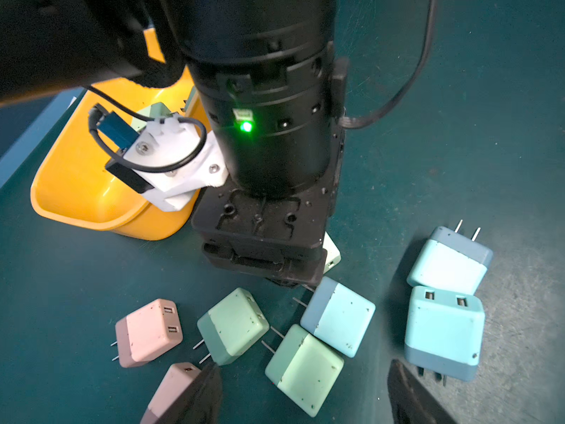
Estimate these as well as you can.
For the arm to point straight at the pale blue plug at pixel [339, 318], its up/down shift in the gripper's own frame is 44 mm down.
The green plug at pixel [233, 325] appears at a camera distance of 183 mm.
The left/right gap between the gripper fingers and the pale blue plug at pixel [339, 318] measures 25 mm right.
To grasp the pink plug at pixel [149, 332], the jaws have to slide left.
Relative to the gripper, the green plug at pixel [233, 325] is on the left.
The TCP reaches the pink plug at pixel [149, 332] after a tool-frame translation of 129 mm left, 76 mm down and 76 mm forward.
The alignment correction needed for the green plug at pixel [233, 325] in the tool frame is 54 mm left and 60 mm down.
